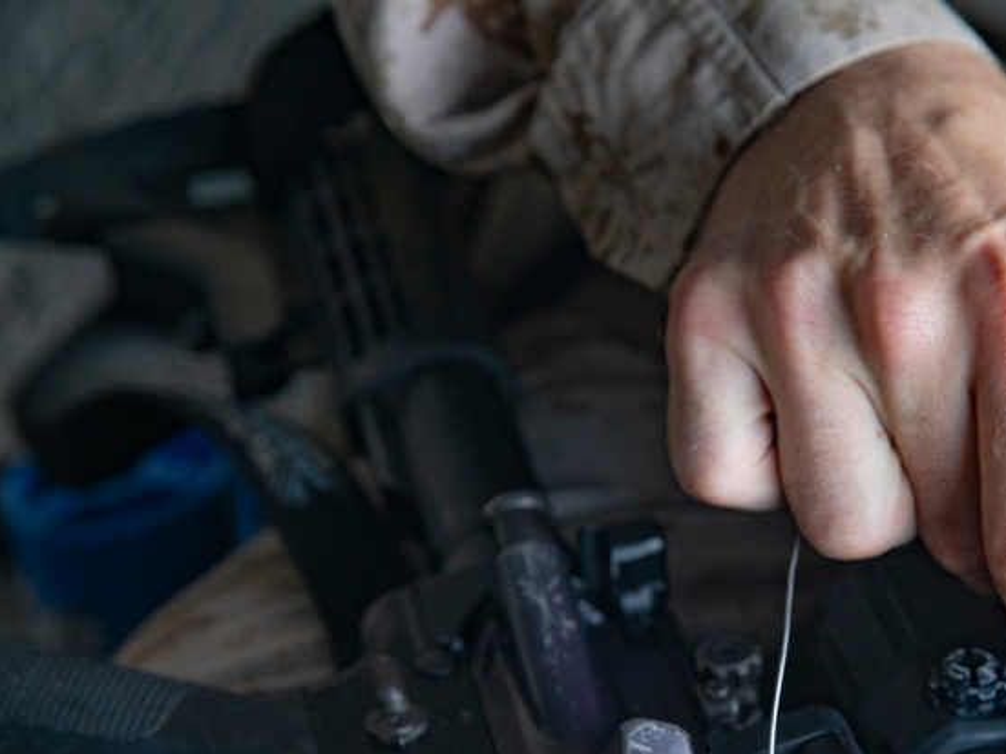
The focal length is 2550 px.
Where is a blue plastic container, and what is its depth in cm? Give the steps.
Position in the image: (123, 532)
Edge pixels: (17, 563), (240, 497)
Span in the image = √((240 - 17)² + (563 - 497)²) = 233 px
Actual span ≈ 6.5 cm
Distance from the camera = focal length × actual span / span in the image = 2550 × 6.5 / 233 = 71.1 cm
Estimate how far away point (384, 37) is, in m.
0.475
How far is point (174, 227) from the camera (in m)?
0.591
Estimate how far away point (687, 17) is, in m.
0.451
